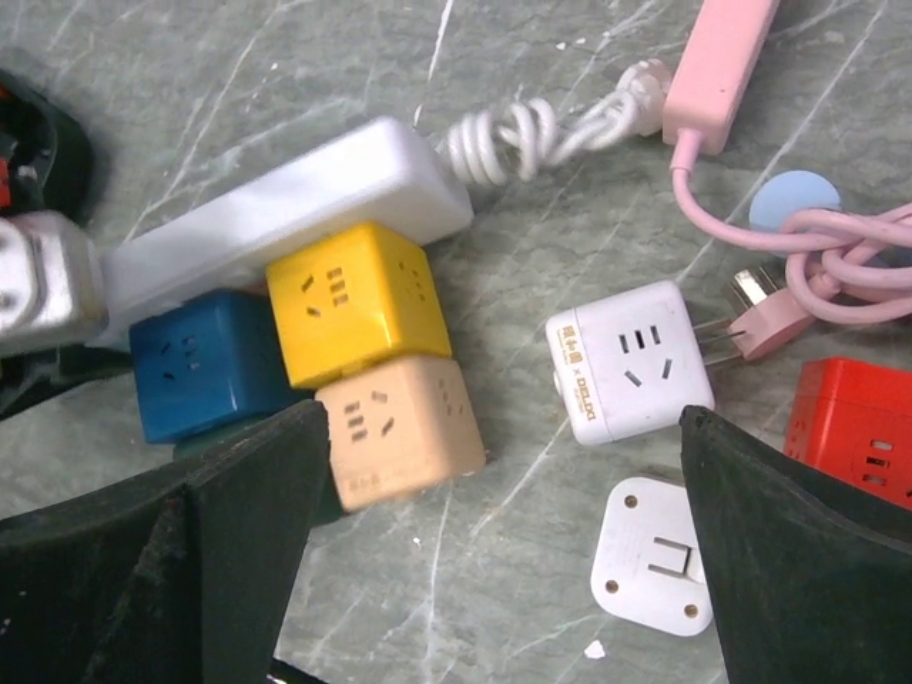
Question: If the yellow plug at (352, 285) is pushed straight away from the blue plug cube at (210, 374), which way does the yellow plug slide in the image, right or left?
Answer: right

Question: Hauling the yellow plug over to the white adapter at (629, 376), which side of the yellow plug is the trailing side, left or right?
Answer: left

Question: Right or left: which direction should I push the white adapter to close its gap with the photo's centre line?
Answer: left

Question: To separate the blue plug cube at (210, 374) from the gripper, is it good advice to move the blue plug cube at (210, 374) toward the camera image's right?
Answer: no

